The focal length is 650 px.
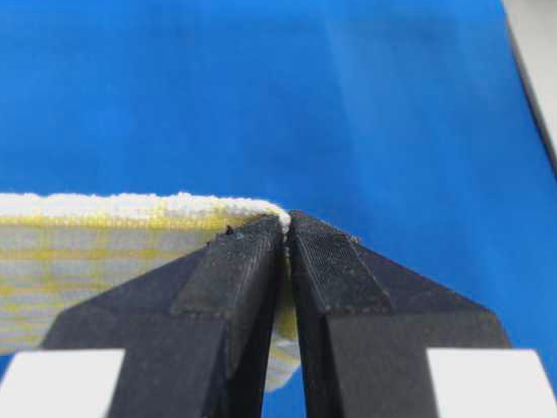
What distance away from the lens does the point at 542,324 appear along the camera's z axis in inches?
12.81

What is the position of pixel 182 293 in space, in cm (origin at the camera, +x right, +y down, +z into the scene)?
(-1.4, 1.3, 9.7)

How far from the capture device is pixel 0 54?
1.144 ft

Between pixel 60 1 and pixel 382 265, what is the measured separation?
1.062 ft

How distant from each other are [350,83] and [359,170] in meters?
0.060

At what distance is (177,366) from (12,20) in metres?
0.340

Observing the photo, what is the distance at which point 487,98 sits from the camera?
15.48 inches

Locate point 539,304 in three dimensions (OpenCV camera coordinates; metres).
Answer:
(0.133, 0.049, 0.331)

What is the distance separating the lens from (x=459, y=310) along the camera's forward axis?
0.087 m

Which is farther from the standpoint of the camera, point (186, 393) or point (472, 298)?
point (472, 298)

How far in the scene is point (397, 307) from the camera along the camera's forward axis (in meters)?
0.091

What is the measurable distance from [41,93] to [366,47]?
19.0 centimetres

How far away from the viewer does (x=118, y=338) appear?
0.082m

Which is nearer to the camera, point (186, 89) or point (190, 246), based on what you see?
point (190, 246)

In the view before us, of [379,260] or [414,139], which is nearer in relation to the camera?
[379,260]

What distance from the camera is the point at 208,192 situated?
0.331m

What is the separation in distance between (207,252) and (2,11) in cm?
30.7

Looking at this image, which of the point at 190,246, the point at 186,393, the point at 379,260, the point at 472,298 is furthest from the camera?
the point at 472,298

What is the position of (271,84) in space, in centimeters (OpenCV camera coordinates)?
(-0.4, -7.1, 37.0)

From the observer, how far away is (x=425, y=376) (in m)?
0.074

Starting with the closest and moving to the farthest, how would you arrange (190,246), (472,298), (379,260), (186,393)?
(186,393) < (379,260) < (190,246) < (472,298)

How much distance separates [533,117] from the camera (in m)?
0.392
